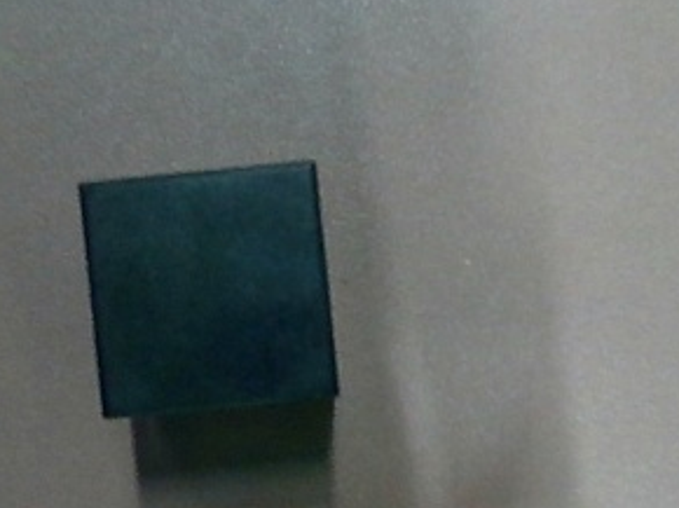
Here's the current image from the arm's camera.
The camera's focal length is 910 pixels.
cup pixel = Not found.
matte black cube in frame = Yes.
